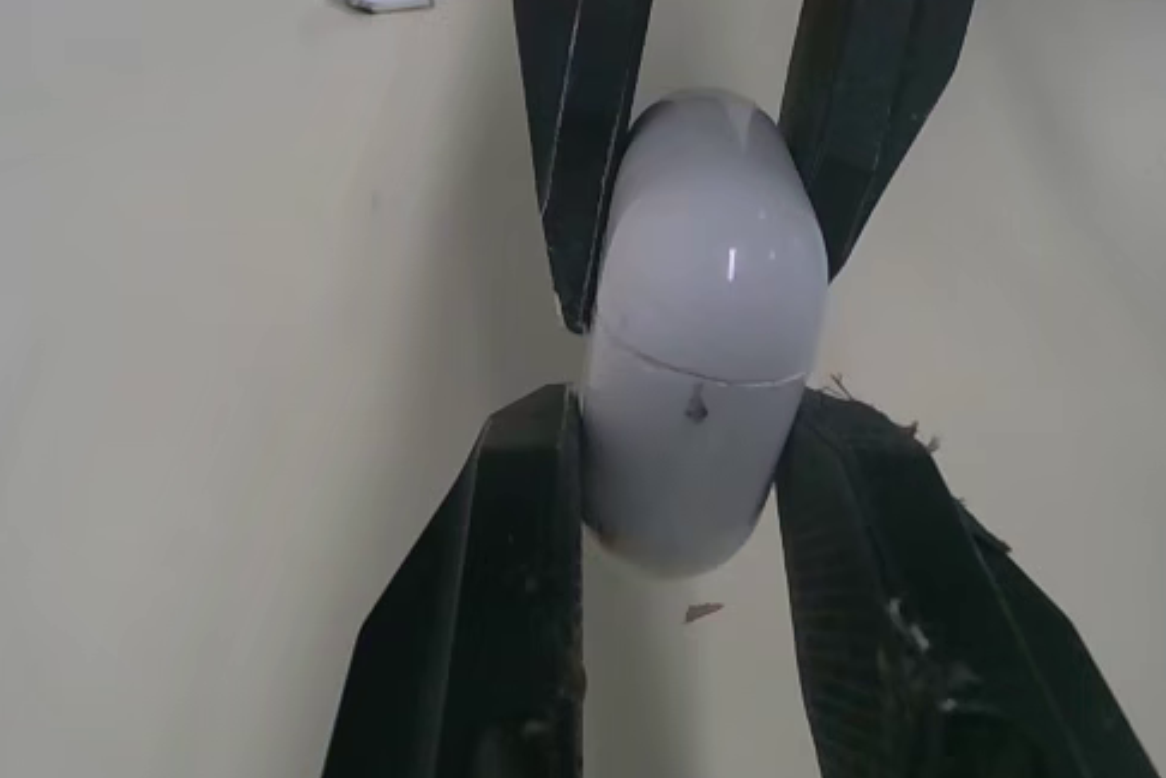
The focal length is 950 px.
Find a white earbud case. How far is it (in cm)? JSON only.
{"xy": [704, 337], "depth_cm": 7.7}
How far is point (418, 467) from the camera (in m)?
0.183
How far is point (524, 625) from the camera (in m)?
0.066
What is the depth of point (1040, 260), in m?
0.210
